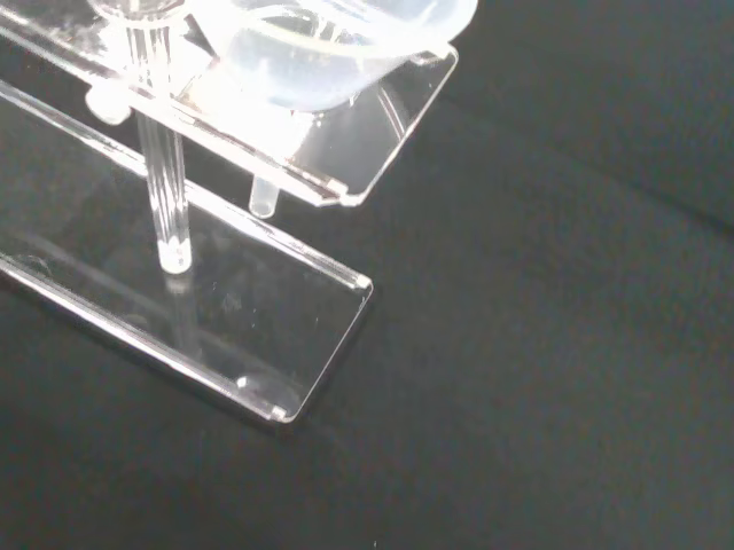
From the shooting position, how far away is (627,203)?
462mm

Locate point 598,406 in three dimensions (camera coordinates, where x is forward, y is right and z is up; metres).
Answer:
(0.388, 0.125, -0.072)

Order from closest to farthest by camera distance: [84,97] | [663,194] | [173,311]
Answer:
[173,311] → [84,97] → [663,194]

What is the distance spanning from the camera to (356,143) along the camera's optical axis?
0.686 feet

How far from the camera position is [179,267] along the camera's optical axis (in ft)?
1.223

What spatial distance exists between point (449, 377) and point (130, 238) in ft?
0.617

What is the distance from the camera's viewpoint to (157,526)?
0.318 m

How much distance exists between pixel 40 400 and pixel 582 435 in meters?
0.274

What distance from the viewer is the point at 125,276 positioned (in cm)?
37.0

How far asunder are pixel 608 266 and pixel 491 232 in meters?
0.076

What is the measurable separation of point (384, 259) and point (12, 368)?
0.200 meters

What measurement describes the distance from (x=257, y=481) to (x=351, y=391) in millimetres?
65

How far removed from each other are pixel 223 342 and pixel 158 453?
63 mm

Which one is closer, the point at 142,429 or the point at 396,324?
the point at 142,429

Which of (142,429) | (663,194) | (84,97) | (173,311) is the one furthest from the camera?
(663,194)

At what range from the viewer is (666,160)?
1.599 ft

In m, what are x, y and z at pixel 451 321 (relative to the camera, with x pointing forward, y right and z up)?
(0.396, 0.046, -0.026)

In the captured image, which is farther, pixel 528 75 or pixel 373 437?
pixel 528 75

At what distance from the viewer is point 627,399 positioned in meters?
0.394

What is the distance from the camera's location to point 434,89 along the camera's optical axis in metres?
0.225

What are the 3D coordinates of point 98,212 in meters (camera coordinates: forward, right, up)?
(0.385, -0.148, 0.035)

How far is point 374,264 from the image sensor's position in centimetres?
40.4

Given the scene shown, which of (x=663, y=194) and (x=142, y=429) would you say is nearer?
(x=142, y=429)
